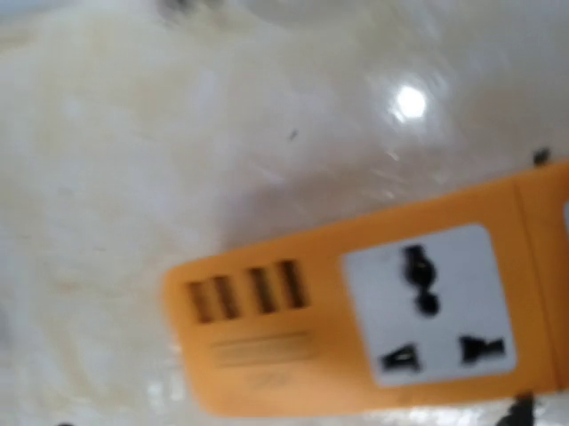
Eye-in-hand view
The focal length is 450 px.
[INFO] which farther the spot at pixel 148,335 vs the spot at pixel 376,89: the spot at pixel 148,335
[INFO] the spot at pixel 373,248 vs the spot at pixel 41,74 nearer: the spot at pixel 373,248
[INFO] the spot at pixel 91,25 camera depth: 180 mm
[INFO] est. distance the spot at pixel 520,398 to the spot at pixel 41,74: 232 mm
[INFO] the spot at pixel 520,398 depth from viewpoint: 91 mm
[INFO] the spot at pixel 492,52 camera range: 110 mm
